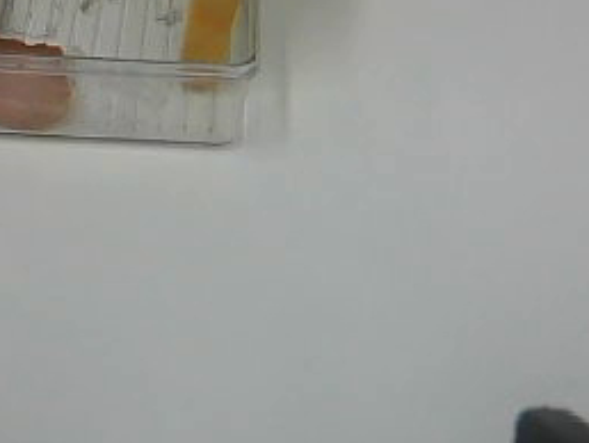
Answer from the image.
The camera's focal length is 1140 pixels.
(1) How far away from the viewer does point (110, 39) sit in centimeters?
Solution: 51.2cm
(2) How far away from the viewer does point (409, 115) sit in centimeters?
Solution: 49.5cm
(3) How far away from the viewer does point (409, 30) sit in centimeters?
Solution: 53.0cm
